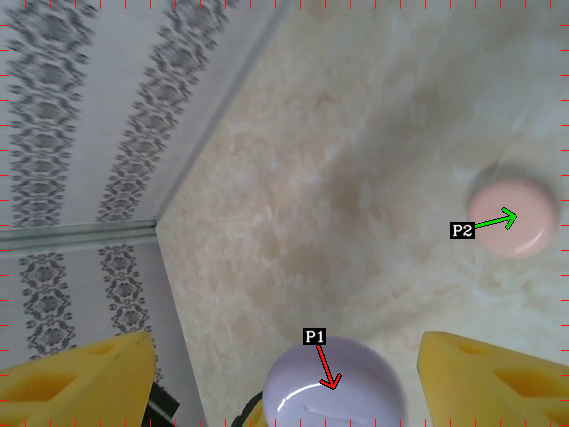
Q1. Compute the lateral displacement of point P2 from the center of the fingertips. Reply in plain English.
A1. About 5 in to the right, I think.

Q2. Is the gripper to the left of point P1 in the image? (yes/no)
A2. Yes

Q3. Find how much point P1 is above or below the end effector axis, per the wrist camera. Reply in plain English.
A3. Jog 1 in down.

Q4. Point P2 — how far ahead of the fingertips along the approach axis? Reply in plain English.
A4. 5 in from the fingertips.

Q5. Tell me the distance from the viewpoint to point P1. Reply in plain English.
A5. That's 4 in.

